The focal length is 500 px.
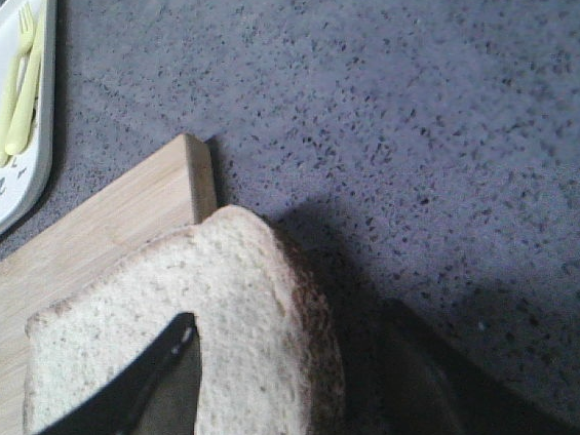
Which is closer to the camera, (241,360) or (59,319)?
(241,360)

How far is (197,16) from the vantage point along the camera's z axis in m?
0.29

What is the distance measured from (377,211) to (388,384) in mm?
80

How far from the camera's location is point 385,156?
182 millimetres

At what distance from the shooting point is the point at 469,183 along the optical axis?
0.16 m

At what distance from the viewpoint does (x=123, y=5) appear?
1.150ft

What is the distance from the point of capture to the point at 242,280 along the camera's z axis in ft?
0.52

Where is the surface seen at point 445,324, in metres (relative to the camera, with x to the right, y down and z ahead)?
(0.046, 0.032, 0.151)

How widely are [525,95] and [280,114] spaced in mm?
99

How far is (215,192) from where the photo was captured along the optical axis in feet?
0.74

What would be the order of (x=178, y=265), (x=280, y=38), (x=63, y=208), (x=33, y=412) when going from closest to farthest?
(x=178, y=265)
(x=33, y=412)
(x=280, y=38)
(x=63, y=208)

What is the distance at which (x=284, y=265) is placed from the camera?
5.98 inches

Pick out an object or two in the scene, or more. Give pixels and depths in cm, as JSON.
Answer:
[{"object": "bread", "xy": [256, 319], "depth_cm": 15.2}]

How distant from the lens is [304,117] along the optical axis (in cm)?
21.2

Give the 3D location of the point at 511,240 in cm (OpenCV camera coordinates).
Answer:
(6.4, 0.7, 14.8)

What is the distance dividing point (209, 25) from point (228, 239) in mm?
160

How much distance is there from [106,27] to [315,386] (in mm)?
315

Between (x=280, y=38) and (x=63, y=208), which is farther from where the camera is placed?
(x=63, y=208)
